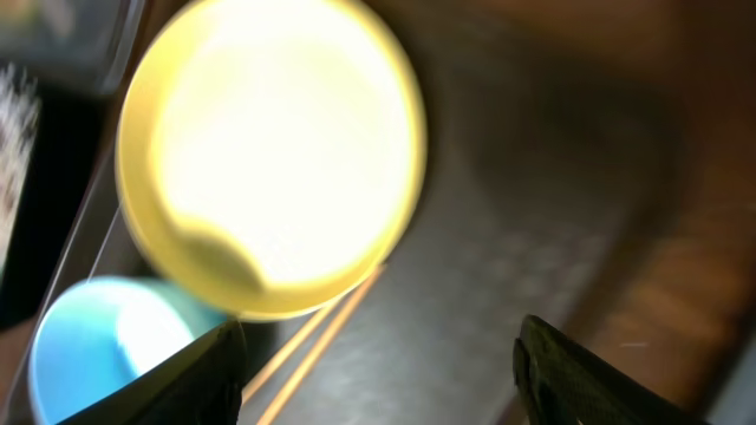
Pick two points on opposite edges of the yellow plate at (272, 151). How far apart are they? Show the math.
Actual size ≈ 18.5 cm
Edges: (117, 159), (424, 159)
Size in the image = 424 − 117 = 307 px
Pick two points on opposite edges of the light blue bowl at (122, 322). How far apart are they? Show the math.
Actual size ≈ 9.8 cm
Edges: (28, 381), (174, 287)
Size in the image = √((174 − 28)² + (381 − 287)²) = 174 px
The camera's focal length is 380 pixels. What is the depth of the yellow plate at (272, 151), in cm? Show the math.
Distance from the camera = focal length × actual size ÷ size in the image = 380 × 18.5 ÷ 307 = 22.9 cm
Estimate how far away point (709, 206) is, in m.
0.18
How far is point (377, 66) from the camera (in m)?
0.21
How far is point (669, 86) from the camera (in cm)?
18.0
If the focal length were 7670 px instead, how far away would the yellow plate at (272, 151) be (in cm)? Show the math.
Distance from the camera = focal length × actual size ÷ size in the image = 7670 × 18.5 ÷ 307 = 462.2 cm
